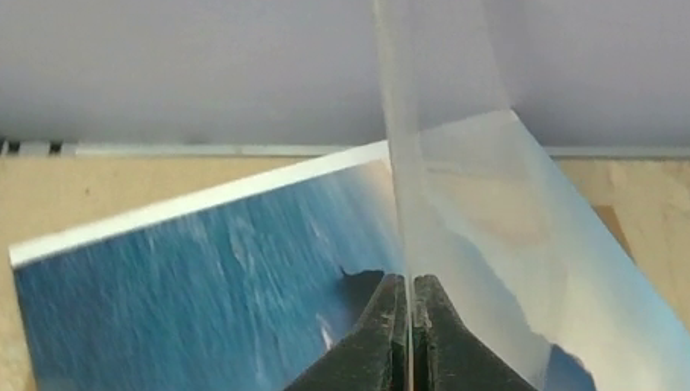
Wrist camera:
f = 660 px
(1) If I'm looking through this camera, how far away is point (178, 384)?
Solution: Roughly 15.7 inches
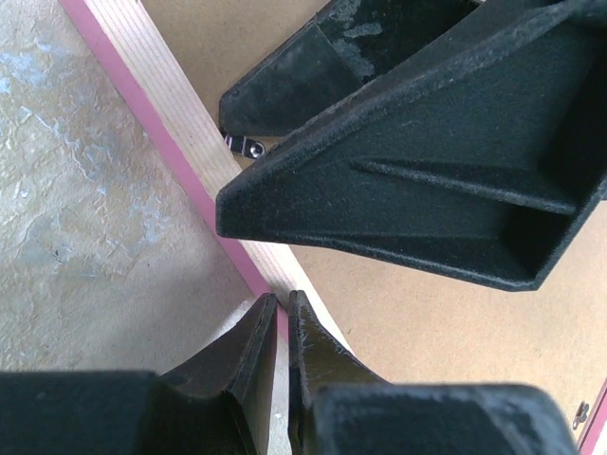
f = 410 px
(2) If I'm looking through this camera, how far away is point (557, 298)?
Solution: Roughly 11.4 inches
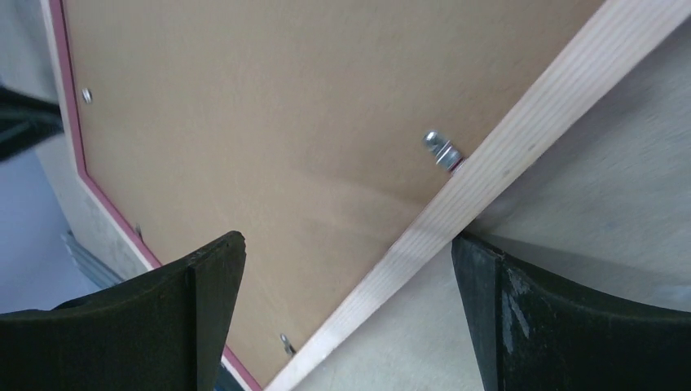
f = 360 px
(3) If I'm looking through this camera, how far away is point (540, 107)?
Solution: Roughly 4.2 inches
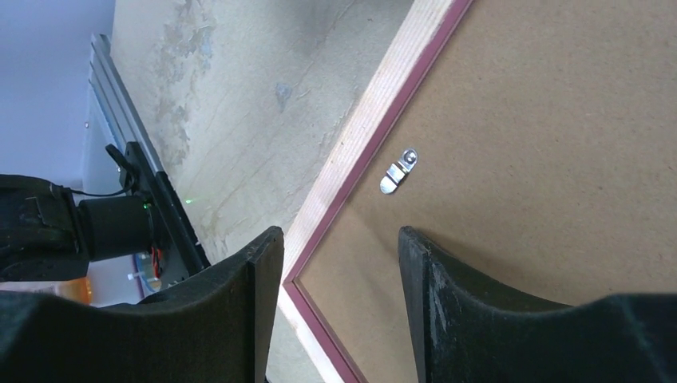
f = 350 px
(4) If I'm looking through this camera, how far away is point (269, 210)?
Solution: Roughly 9.5 inches
